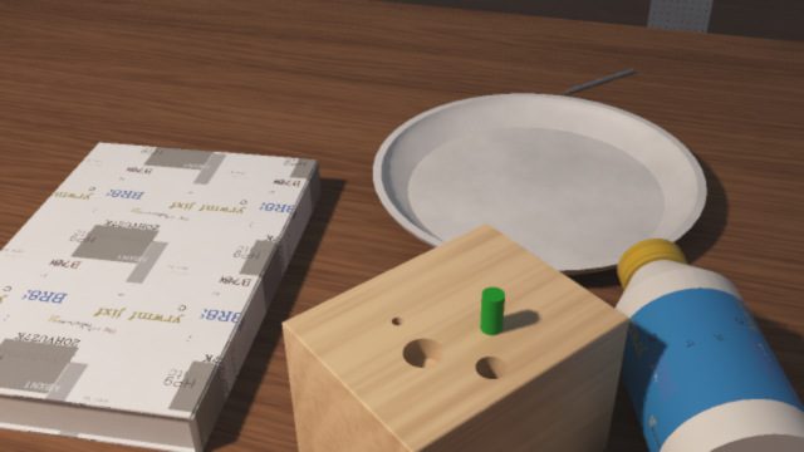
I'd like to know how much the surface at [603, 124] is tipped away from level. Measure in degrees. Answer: About 40 deg.
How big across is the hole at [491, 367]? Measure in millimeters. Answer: About 11 mm.
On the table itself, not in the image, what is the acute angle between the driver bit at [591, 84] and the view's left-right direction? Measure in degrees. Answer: About 31 deg.
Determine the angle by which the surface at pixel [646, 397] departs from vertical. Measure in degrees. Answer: About 14 deg.
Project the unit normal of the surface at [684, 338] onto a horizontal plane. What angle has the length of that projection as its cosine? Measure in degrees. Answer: About 64 deg.
